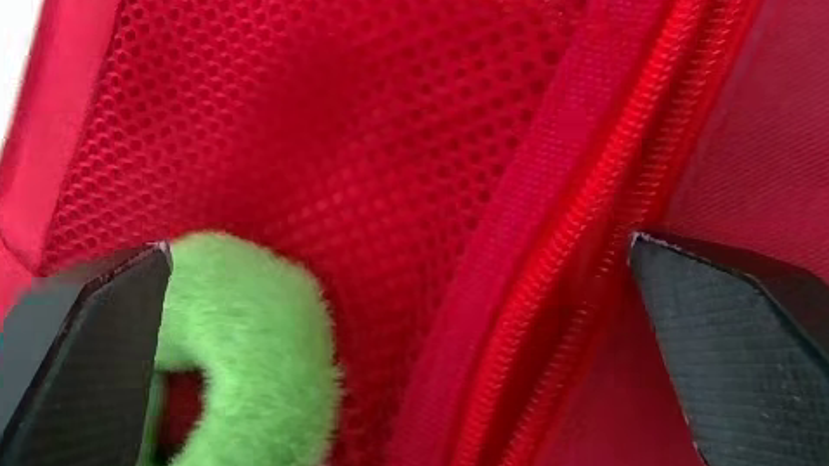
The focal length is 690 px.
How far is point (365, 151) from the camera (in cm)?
11.5
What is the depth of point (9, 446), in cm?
5.8
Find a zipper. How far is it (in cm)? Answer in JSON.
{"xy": [573, 272], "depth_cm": 9.5}
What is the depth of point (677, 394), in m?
0.083
